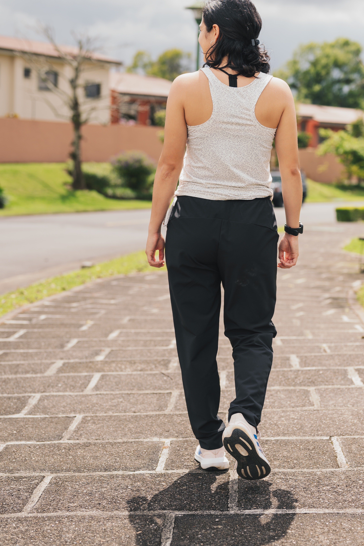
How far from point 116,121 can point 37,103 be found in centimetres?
634

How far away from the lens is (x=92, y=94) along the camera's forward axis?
38305 millimetres

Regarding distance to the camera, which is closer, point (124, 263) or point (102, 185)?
point (124, 263)

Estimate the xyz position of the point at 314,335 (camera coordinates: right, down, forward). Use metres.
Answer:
(1.03, 0.49, 5.19)

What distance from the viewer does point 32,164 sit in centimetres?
3004

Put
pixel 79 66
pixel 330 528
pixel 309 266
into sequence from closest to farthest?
pixel 330 528 < pixel 309 266 < pixel 79 66

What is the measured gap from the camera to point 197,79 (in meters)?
2.49

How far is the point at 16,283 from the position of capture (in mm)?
8890

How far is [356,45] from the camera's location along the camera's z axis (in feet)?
212

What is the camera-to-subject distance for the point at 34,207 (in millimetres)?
23423

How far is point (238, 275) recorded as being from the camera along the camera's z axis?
8.35ft

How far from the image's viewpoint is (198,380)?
2630mm

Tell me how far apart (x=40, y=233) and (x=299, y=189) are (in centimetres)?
1324

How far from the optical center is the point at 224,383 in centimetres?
395

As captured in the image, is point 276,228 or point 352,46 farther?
point 352,46

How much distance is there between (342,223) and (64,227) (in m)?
8.04

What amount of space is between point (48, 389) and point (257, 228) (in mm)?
1955

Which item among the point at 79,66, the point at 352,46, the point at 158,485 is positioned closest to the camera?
the point at 158,485

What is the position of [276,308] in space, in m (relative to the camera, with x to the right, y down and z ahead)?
(0.93, 0.35, 6.60)

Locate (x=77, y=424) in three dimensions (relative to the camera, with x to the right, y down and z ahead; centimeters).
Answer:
(-51, 75, 336)

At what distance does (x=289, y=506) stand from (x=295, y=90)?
211 ft

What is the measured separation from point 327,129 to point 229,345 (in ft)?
141
